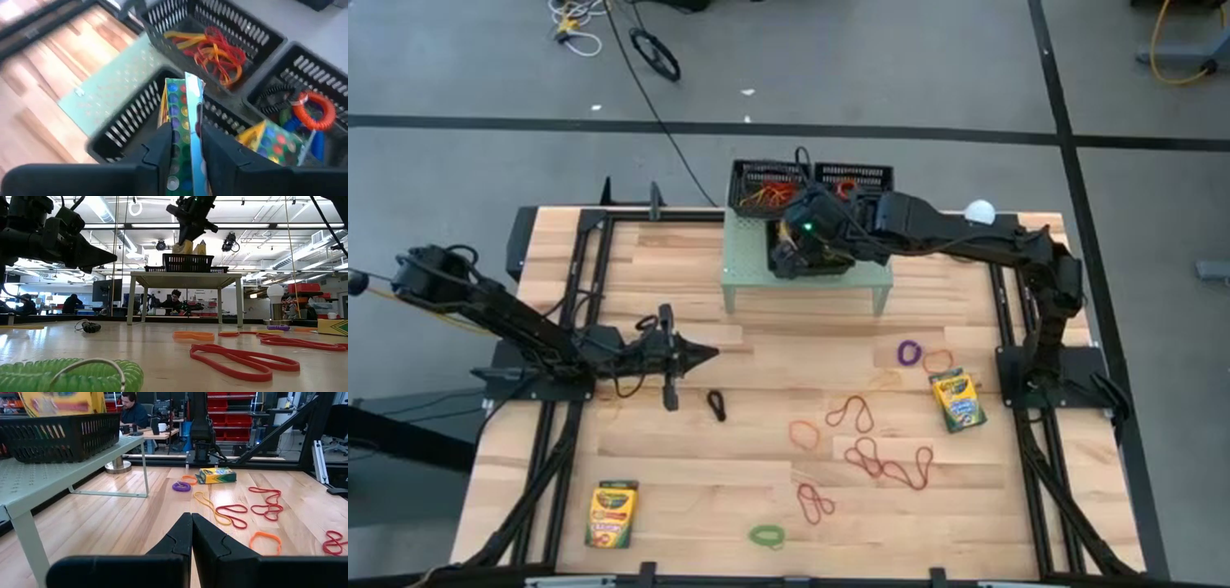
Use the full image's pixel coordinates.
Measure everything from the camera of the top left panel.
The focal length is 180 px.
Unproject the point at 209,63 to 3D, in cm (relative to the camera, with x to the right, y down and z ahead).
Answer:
(5.2, -5.3, 25.2)

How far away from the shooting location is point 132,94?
169 mm

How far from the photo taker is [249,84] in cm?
18.6

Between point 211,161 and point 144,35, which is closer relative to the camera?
point 211,161

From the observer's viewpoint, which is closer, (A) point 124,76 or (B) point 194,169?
(B) point 194,169

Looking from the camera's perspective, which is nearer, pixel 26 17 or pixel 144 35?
pixel 144 35

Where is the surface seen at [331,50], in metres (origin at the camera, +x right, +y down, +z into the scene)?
(1.450, -0.449, 1.603)

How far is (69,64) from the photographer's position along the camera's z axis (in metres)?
0.41

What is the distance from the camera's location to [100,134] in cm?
15.6

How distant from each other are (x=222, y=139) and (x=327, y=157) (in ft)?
0.73

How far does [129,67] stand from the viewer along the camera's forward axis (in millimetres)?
246

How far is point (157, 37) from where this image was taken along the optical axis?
0.716 feet

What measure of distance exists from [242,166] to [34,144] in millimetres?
409

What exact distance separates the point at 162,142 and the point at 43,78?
1.419 ft

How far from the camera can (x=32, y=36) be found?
0.42 meters

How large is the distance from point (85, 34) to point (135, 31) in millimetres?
126

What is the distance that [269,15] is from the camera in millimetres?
1729
